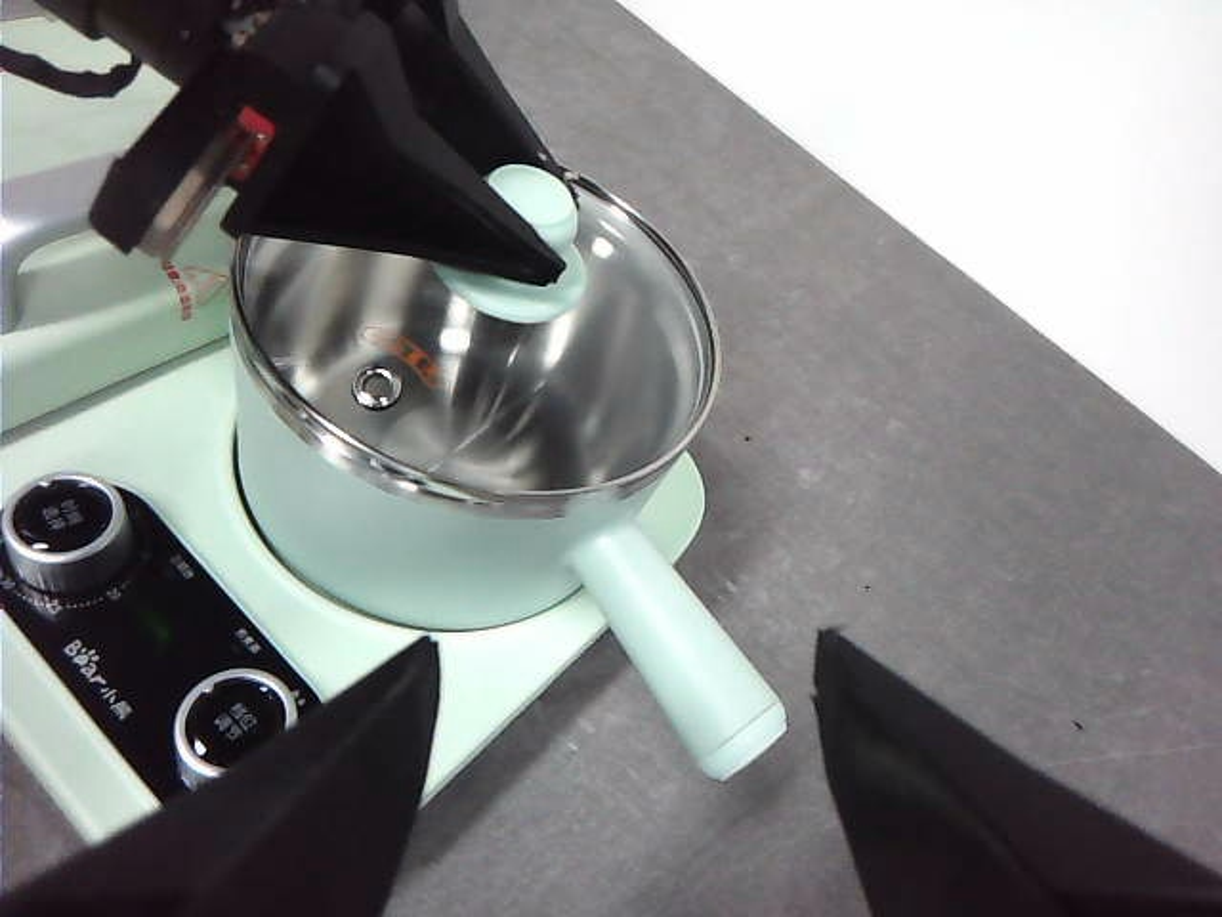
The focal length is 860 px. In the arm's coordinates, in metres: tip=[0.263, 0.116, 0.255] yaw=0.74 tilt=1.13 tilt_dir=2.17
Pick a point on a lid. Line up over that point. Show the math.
Lid: pixel (631, 365)
Going straight down, the gripper lands: below the image
Error right in the image ≈ 0.031 m
Error up in the image ≈ 0.176 m
Image right, in the arm's axes = (cos(yaw), sin(yaw)) = (cos(0.74), sin(0.74)) = (0.738, 0.674)
Image up, in the arm's axes = (-sin(yaw), cos(yaw)) = (-0.674, 0.738)
Move = error right × image right + error up × image up = 0.031 × (0.738, 0.674) + 0.176 × (-0.674, 0.738) = (-0.096, 0.151) m
Target = tip + move = (0.263, 0.116) + (-0.096, 0.151) = (0.167, 0.267) m
Distance to move = √((-0.096)² + 0.151²) = 0.179 m
Lined up before moving (within 0.02 m)? 0.179 ≥ 0.02, so no
